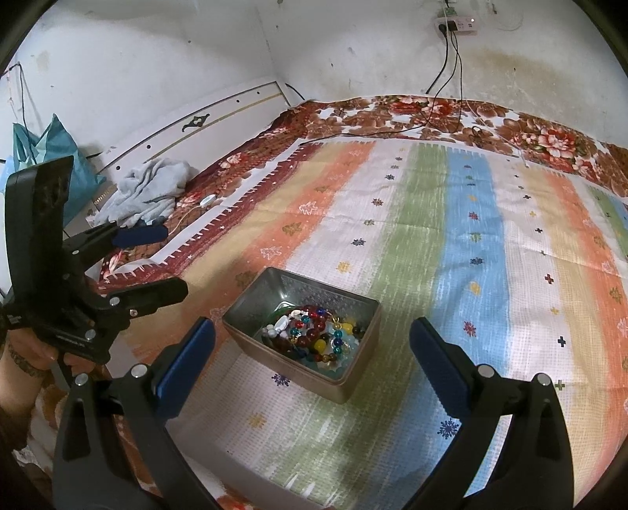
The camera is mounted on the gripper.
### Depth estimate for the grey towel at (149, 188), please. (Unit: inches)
approx. 23 inches

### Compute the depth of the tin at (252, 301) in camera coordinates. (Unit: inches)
approx. 11 inches

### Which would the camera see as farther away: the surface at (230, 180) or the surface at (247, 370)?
the surface at (230, 180)

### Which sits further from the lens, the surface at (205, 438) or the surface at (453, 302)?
the surface at (453, 302)

